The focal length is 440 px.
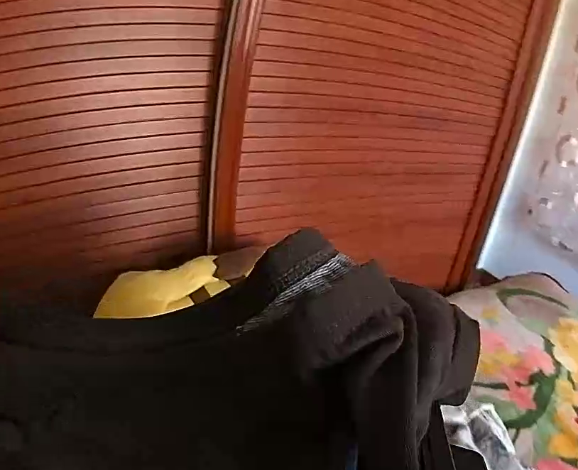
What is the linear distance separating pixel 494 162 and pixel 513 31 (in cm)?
34.7

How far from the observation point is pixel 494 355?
78.4cm

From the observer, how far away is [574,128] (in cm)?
157.4

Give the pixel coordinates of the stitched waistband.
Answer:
(307, 267)

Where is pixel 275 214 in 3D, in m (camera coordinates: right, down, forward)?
(-0.026, -0.037, 0.804)

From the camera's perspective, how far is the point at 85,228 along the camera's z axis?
0.671m

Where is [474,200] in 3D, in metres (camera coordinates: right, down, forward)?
(0.471, -0.098, 1.061)

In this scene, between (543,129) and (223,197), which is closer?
(223,197)

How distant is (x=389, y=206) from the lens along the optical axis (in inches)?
36.64

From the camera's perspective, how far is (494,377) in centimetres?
72.6

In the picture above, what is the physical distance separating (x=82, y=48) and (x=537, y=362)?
1002 millimetres

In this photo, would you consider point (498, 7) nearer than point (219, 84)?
No

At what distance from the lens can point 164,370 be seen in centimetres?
16.4

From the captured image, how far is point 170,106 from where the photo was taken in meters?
0.656

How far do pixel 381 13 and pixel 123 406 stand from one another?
0.744m

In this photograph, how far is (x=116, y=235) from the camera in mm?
703

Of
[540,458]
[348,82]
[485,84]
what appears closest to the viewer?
[540,458]

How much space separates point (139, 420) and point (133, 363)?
0.024 m
